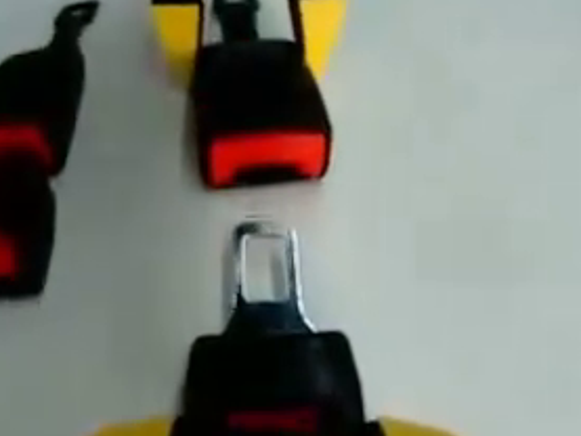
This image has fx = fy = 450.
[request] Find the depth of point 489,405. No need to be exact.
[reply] roughly 5 inches
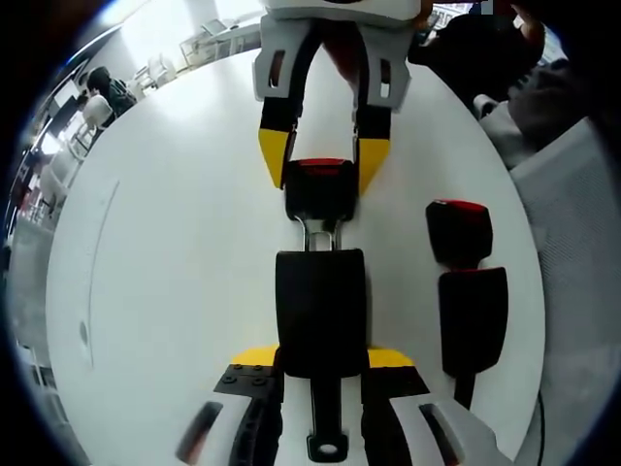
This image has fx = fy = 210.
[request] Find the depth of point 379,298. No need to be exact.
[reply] roughly 5 inches
